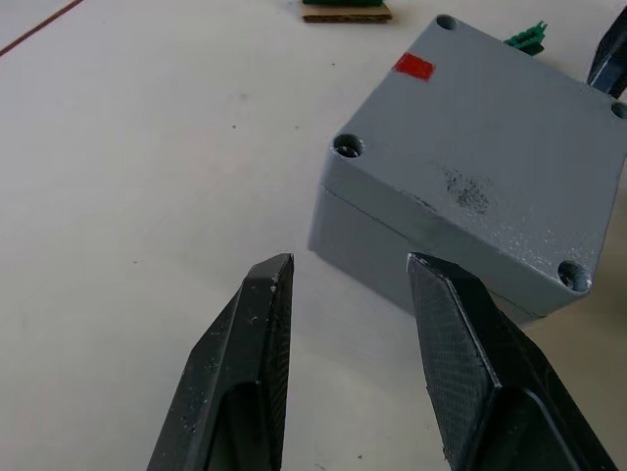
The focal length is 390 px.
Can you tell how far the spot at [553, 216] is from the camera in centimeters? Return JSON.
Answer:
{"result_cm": 10.0}
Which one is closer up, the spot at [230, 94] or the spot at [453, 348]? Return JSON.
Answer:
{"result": "spot at [453, 348]"}
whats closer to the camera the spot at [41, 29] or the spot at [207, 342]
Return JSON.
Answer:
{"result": "spot at [207, 342]"}
